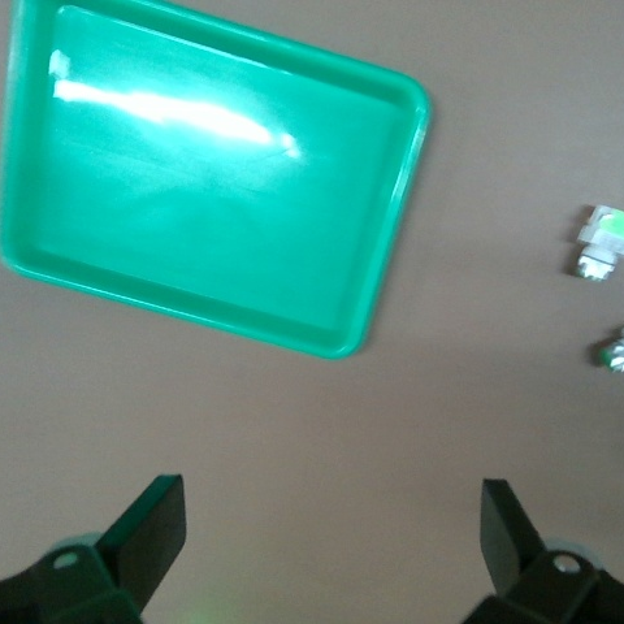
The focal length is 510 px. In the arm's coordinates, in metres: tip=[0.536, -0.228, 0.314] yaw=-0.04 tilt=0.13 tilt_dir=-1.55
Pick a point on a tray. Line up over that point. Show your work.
Tray: pixel (207, 169)
Where the gripper would land: (351, 314)
Offset right in the picture ≈ -0.124 m
Offset up in the picture ≈ 0.131 m
Picture right, in the arm's axes = (cos(yaw), sin(yaw)) = (cos(-0.04), sin(-0.04)) = (0.999, -0.040)
Picture up, in the arm's axes = (-sin(yaw), cos(yaw)) = (0.040, 0.999)
Move = offset right × picture right + offset up × picture up = -0.124 × (0.999, -0.040) + 0.131 × (0.040, 0.999) = (-0.119, 0.136) m
Goal = tip + move = (0.536, -0.228) + (-0.119, 0.136) = (0.417, -0.092) m
Distance to move = √((-0.119)² + 0.136²) = 0.181 m
Lined up before moving (within 0.02 m)? 0.181 ≥ 0.02, so no
